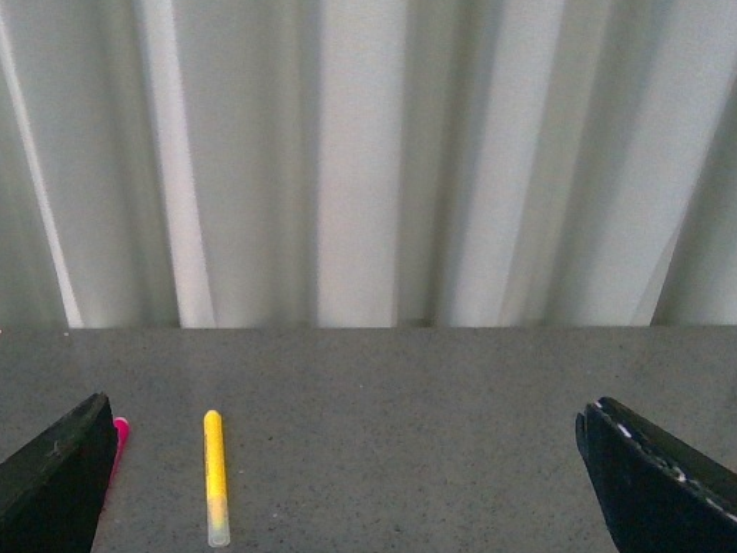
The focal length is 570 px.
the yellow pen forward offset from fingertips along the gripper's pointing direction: 23.1 cm.
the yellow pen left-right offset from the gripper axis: 6.8 cm left.
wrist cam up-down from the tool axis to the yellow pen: 28.6 cm down.
